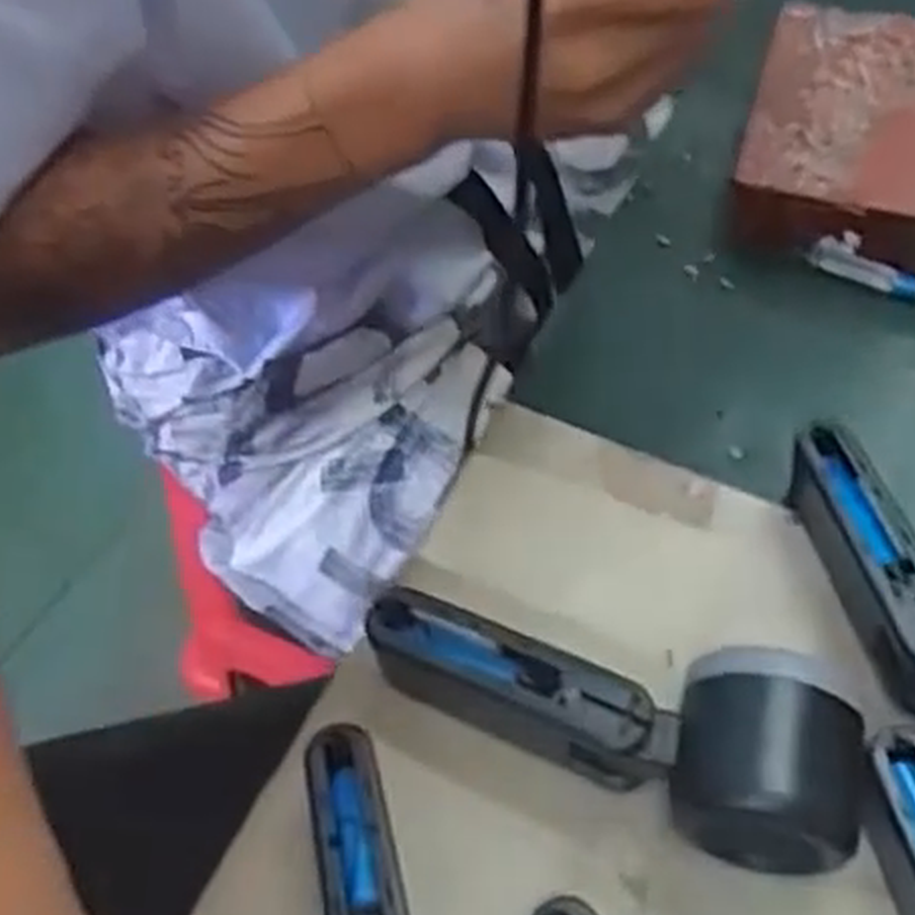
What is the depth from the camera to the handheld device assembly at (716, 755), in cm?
39.8
